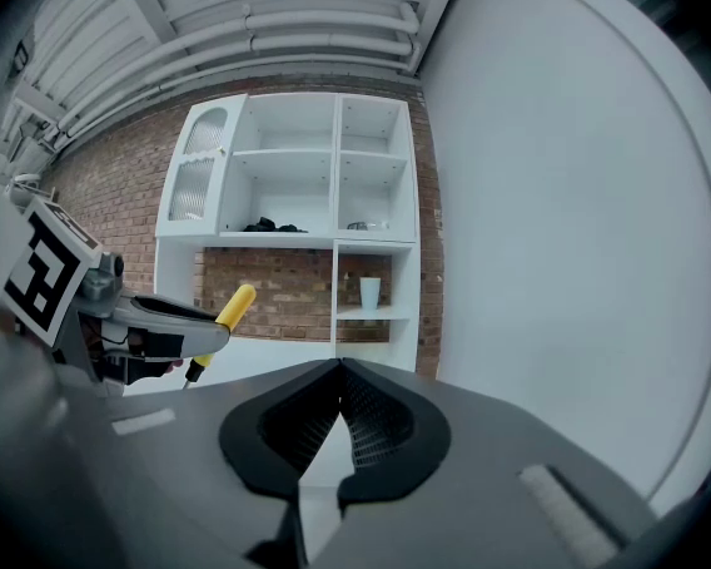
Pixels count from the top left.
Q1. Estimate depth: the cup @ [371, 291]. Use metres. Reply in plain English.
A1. The range from the camera to the cup @ [371, 291] is 0.704 m.

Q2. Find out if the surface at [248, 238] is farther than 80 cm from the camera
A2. No

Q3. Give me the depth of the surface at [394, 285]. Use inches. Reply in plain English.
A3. From the viewpoint of this photo, the surface at [394, 285] is 32.2 in away.

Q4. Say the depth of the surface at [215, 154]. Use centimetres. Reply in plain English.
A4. The distance from the camera to the surface at [215, 154] is 50.4 cm.

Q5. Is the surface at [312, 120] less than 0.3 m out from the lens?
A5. No

